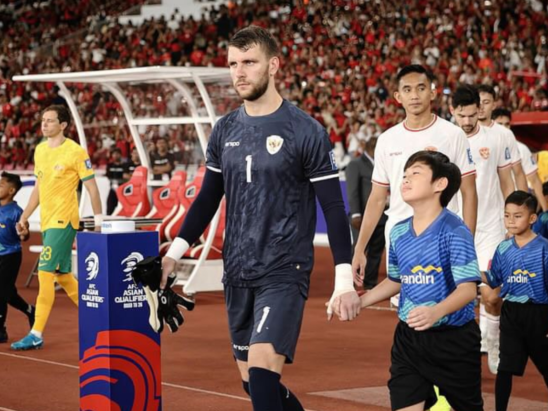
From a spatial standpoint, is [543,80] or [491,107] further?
[543,80]

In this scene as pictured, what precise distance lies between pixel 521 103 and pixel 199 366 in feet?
47.7

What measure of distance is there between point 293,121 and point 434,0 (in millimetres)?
25043

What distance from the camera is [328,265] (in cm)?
1930

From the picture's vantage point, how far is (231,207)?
18.2 feet

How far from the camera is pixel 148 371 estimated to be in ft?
22.7

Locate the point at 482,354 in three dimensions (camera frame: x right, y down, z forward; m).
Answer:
(1.81, 1.29, 9.80)

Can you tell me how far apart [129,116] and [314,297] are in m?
4.05

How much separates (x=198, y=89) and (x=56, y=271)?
16.4 ft

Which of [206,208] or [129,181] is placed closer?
[206,208]

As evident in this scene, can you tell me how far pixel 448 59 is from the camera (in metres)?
26.1

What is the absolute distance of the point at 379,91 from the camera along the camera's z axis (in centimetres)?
2594

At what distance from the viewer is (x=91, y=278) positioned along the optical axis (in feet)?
22.1

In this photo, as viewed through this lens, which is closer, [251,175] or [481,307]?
[251,175]

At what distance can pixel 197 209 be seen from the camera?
5691 millimetres

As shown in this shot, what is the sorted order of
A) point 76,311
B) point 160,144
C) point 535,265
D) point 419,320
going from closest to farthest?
point 419,320 → point 535,265 → point 76,311 → point 160,144

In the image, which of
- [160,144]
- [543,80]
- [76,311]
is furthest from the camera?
[543,80]

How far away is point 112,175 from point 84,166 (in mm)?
7891

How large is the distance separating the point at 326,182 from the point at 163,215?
1074 centimetres

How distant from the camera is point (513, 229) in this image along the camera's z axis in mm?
7575

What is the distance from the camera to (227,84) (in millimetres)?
15148

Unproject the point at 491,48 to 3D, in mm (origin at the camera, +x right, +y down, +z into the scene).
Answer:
(4974, -3574, 25799)

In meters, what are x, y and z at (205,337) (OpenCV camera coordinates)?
(-0.69, 1.32, 11.32)
